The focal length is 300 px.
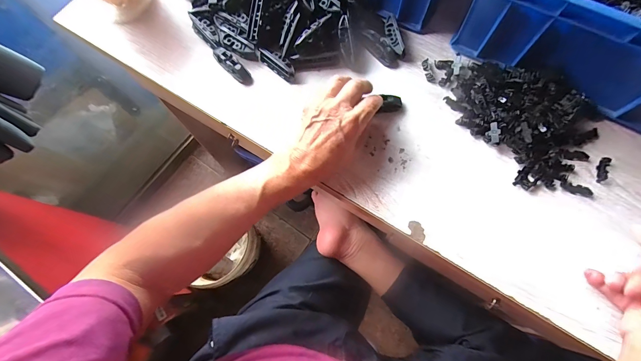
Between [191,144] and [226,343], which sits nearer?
[226,343]

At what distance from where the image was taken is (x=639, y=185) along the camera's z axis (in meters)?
0.370

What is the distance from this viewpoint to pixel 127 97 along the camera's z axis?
1.028 m

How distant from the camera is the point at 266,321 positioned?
454 millimetres

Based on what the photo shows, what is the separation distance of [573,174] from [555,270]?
4.96 inches

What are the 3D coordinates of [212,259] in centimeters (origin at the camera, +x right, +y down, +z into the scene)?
(-12.5, 9.1, 34.2)

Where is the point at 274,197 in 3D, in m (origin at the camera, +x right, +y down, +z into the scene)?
(-0.053, 0.020, 0.341)

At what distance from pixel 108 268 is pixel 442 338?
48.2 centimetres

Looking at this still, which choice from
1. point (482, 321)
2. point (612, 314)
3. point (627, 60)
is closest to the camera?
point (612, 314)

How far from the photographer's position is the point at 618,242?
0.338 metres

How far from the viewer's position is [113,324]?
24.5cm

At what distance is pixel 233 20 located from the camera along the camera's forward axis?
43.9cm

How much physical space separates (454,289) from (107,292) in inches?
19.02

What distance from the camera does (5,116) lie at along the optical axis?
475 millimetres

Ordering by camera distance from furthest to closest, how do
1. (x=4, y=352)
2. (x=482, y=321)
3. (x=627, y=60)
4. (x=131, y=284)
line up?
(x=482, y=321), (x=627, y=60), (x=131, y=284), (x=4, y=352)

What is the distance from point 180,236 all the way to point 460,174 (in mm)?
345

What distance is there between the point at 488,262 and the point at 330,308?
0.317 meters

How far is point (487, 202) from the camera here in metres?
0.373

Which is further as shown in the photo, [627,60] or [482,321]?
[482,321]

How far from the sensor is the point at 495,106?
0.392m

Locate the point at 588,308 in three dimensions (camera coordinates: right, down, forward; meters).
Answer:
(0.296, 0.141, 0.326)

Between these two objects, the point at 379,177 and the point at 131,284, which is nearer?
the point at 131,284

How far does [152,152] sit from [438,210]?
50.11 inches
